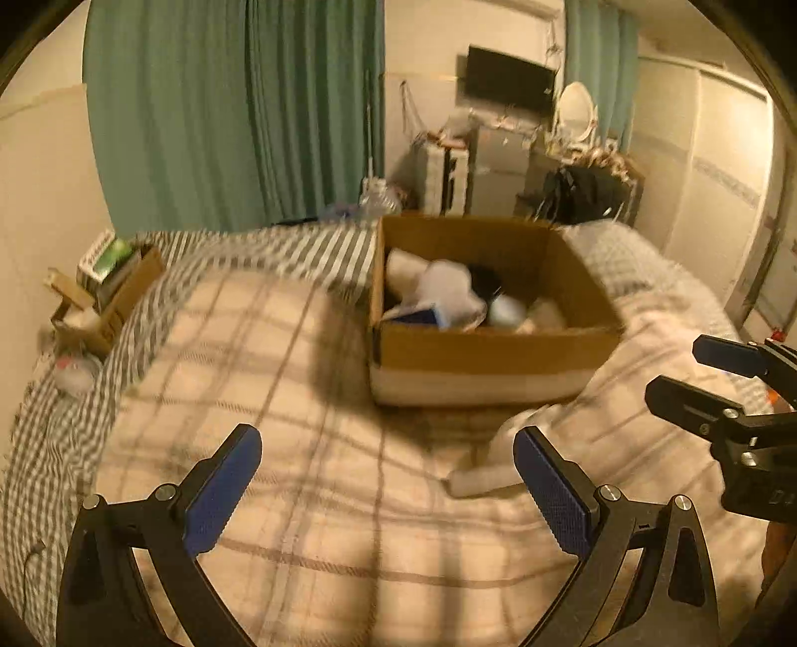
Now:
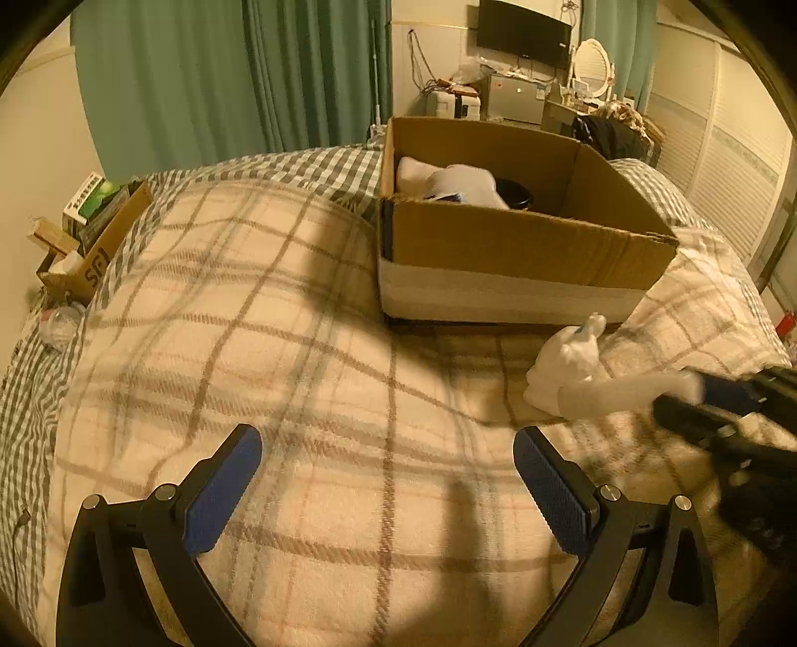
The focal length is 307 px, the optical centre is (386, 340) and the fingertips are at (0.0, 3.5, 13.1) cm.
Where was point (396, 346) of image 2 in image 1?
[385, 427]
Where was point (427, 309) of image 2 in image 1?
[408, 399]
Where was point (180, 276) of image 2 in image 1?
[209, 365]
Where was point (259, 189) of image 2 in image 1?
[268, 284]
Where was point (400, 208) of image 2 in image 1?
[386, 335]
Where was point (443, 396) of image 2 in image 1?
[421, 466]
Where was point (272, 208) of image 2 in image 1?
[280, 303]
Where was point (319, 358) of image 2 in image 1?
[327, 441]
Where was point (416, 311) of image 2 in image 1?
[400, 400]
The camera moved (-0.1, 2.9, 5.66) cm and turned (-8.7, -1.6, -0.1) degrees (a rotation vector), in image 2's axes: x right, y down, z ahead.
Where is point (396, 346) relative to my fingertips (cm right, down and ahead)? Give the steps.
Same point in image 1: (385, 427)
Lens distortion: too large to triangulate
Depth by eye ≈ 19.6 cm
Right of the camera = (x - centre x) · depth / focal length = (396 - 386) · 19.6 / 307 = 0.6 cm
Down from the camera = (y - centre y) · depth / focal length = (346 - 340) · 19.6 / 307 = 0.4 cm
Offset = (right, down, depth) - fingertips = (0.6, 0.4, 19.6) - (0.0, 3.5, 13.1) = (0.6, -3.1, 6.5) cm
Is that point where the fingertips would close? no
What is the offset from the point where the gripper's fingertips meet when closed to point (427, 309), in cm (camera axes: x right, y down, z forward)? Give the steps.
Same point in image 1: (408, 399)
Lens distortion: small
Corrected for the turn = (408, 399) rotated by (8.7, 1.6, 0.1) degrees = (416, 352)
Parallax in y = 352 - 309 = 43 px
Pixels from centre = 352 - 340 = 12 px
Depth = (focal length · move down - pixels from centre · move ahead) / parallax = (307 · 2.9 - 12 · 5.66) / 43 = (890.3 - 67.92) / 43 = 822.38 / 43 = 19.1 cm
Right of the camera = (x - centre x) · depth / focal length = (427 - 386) · 19.1 / 307 = 2.6 cm
Down from the camera = (y - centre y) · depth / focal length = (309 - 340) · 19.1 / 307 = -1.9 cm
Offset = (right, down, depth) - fingertips = (2.6, -1.9, 19.1) - (0.0, 3.5, 13.1) = (2.6, -5.4, 6.0) cm
Is that point where the fingertips would close? no
